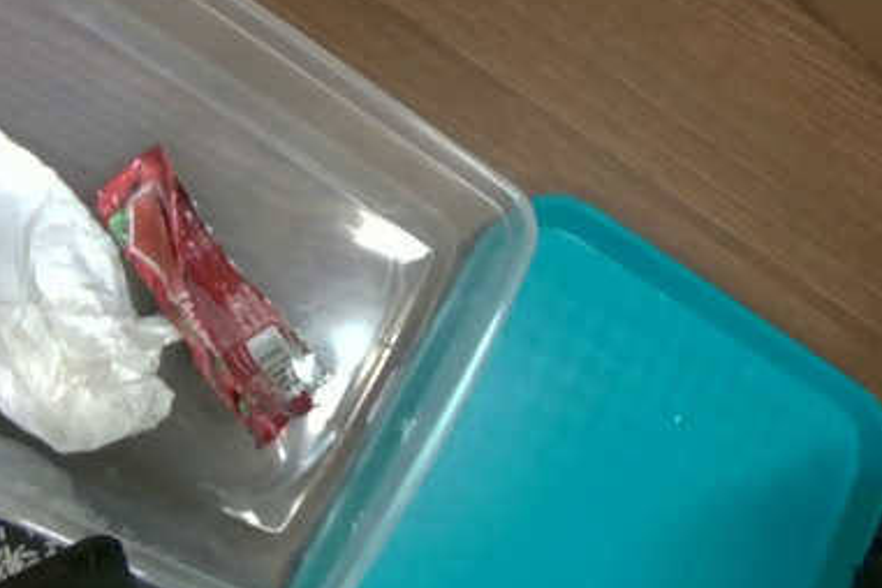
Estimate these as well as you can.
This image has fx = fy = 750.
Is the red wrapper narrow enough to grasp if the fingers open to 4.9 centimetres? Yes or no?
yes
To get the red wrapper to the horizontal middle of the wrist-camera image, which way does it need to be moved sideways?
right
